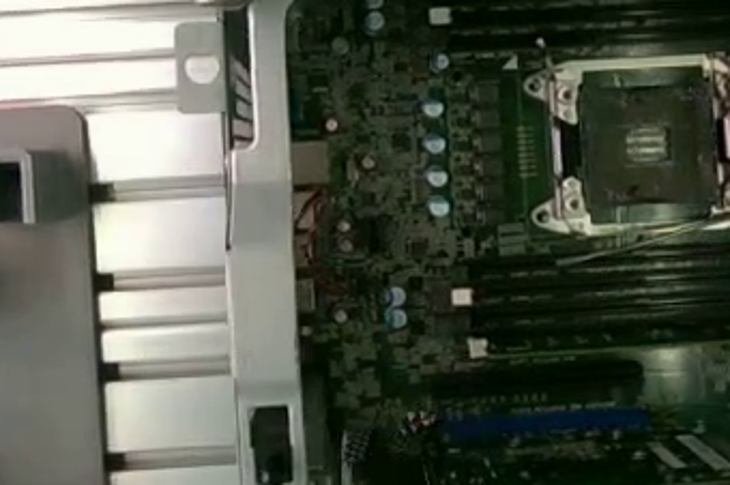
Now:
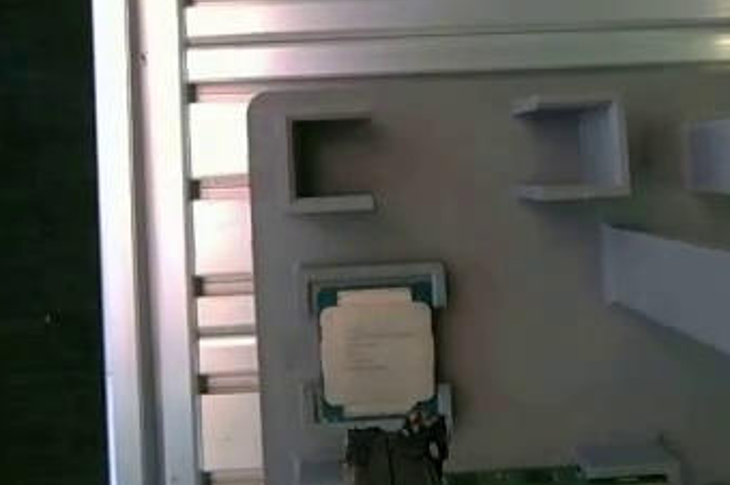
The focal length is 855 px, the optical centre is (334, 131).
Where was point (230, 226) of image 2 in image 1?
out of view
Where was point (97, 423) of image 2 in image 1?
out of view
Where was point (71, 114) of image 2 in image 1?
out of view
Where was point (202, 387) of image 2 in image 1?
out of view
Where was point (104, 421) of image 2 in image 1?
out of view
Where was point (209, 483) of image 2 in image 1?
out of view
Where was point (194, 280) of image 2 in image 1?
out of view
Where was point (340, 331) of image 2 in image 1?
out of view
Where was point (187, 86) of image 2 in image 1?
out of view
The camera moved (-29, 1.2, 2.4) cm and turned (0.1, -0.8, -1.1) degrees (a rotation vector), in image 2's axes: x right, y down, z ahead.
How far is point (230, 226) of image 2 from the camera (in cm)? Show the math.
Match in image 1: out of view, so can't triangulate
Depth by eye ≈ 34.9 cm
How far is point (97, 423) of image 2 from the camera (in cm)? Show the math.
Match in image 1: out of view, so can't triangulate
Depth by eye ≈ 116.3 cm
